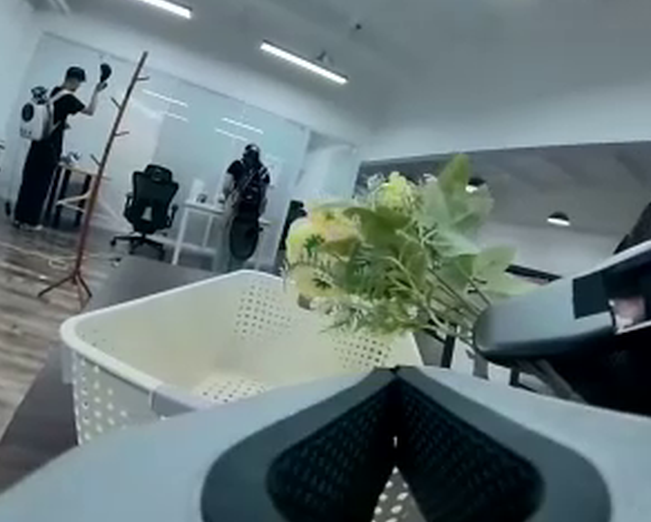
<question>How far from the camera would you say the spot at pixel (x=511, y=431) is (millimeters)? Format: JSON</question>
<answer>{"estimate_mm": 64}</answer>
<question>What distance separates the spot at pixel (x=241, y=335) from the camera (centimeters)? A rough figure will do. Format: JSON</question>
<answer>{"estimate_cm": 52}</answer>
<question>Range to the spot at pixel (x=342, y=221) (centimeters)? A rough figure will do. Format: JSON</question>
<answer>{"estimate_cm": 23}</answer>
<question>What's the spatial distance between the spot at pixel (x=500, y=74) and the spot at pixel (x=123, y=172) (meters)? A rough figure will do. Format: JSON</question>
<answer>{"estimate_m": 4.87}</answer>
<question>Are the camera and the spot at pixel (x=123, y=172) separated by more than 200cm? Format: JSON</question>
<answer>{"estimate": true}</answer>
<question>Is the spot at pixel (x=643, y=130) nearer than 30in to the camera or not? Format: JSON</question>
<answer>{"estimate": false}</answer>
